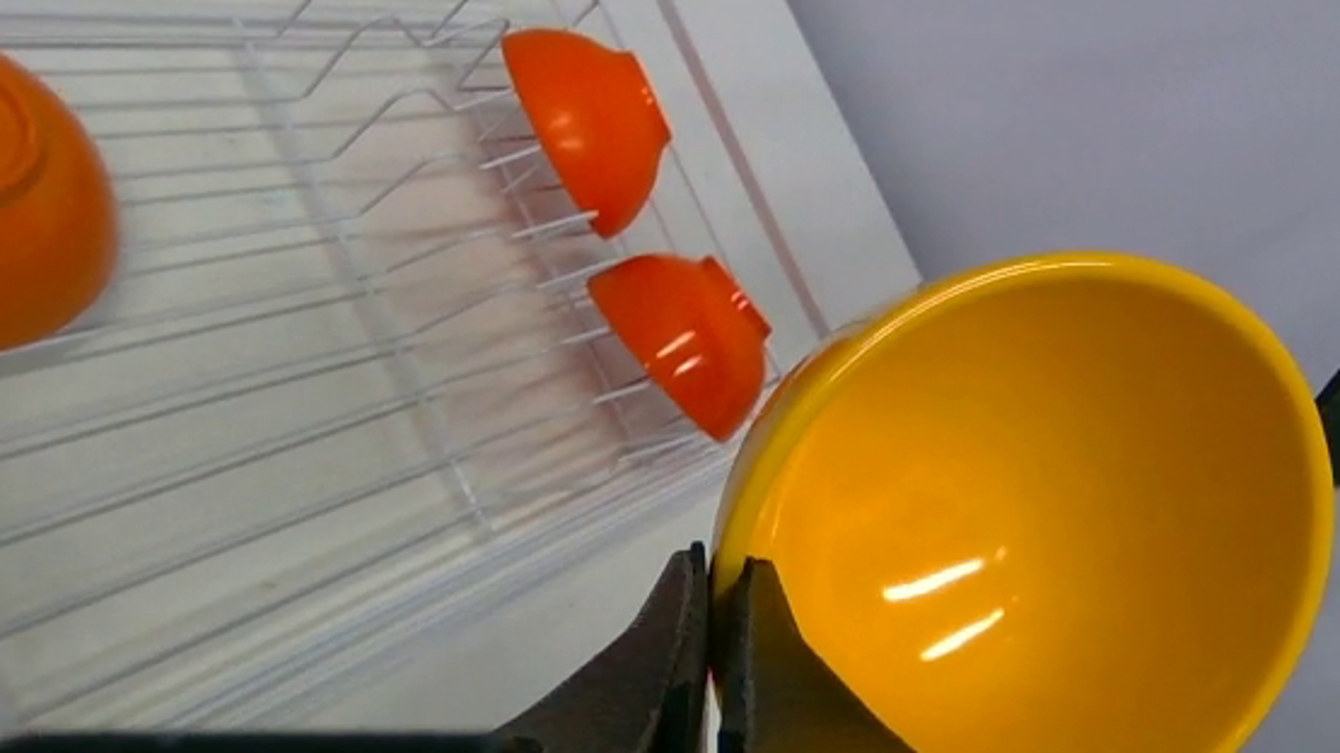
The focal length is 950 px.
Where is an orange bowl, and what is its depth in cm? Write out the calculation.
Pixel: (587, 97)
Edges: (551, 29), (641, 208)
Size in the image = sqrt((641 - 551)^2 + (208 - 29)^2) = 200 px
Actual size: about 9.6 cm
Distance from the camera = focal length * actual size / size in the image = 950 * 9.6 / 200 = 45.6 cm
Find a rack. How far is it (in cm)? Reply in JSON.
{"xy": [346, 397], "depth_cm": 43.7}
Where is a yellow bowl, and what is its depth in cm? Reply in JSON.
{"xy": [1039, 500], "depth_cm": 20.0}
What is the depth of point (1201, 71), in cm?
69.4
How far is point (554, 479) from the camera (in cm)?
50.4
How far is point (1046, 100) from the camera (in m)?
0.762
